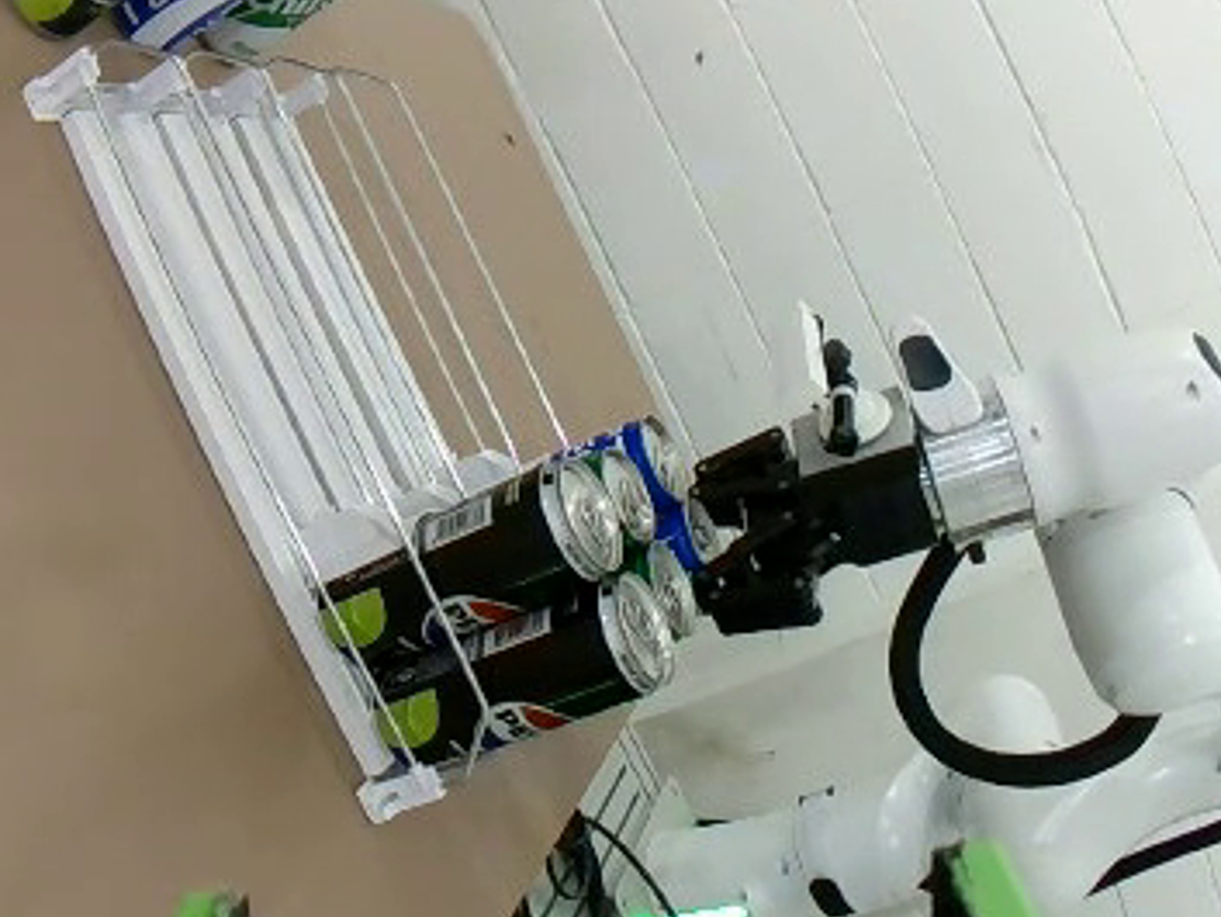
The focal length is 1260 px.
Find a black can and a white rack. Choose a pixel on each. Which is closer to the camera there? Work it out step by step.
Black can: pixel (510, 551), depth ≈ 52.6 cm
White rack: pixel (302, 396), depth ≈ 62.4 cm
Depths: 52.6 < 62.4
Closer to the camera: black can
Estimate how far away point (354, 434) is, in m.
0.66
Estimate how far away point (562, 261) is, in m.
1.10
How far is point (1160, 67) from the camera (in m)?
1.82
